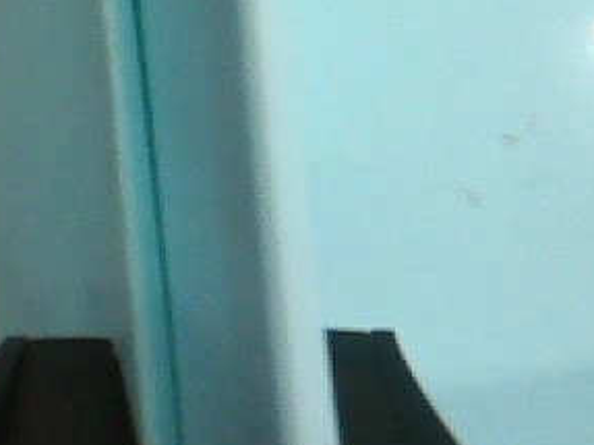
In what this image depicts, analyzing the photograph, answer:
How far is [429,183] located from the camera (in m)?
0.202

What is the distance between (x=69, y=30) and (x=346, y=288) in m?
0.089

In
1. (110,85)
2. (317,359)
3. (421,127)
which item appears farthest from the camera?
(421,127)

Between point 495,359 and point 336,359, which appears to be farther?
point 495,359

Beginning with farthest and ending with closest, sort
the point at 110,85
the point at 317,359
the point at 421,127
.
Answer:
1. the point at 421,127
2. the point at 110,85
3. the point at 317,359

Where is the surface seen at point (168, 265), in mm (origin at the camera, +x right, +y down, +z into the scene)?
(-12, 4, 100)

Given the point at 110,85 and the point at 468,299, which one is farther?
the point at 468,299

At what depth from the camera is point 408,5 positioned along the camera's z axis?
0.205m

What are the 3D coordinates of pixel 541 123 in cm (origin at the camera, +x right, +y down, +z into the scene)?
(5.0, -2.1, 21.9)

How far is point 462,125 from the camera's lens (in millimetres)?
206

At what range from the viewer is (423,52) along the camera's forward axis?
0.204m

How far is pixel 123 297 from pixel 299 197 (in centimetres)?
2.8

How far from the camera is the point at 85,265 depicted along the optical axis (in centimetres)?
11.7

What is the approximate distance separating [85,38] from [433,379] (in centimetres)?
11.5

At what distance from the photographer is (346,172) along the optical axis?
0.631ft

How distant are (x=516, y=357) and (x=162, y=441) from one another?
0.422 ft

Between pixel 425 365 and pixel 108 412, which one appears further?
pixel 425 365

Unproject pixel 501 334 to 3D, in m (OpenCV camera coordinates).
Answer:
(0.039, 0.021, 0.211)

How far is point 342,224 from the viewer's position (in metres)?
0.195

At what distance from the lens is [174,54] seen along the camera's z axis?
0.319ft

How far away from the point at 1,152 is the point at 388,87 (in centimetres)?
7.5

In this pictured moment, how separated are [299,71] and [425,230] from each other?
0.130ft

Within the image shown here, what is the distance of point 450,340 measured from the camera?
201 millimetres
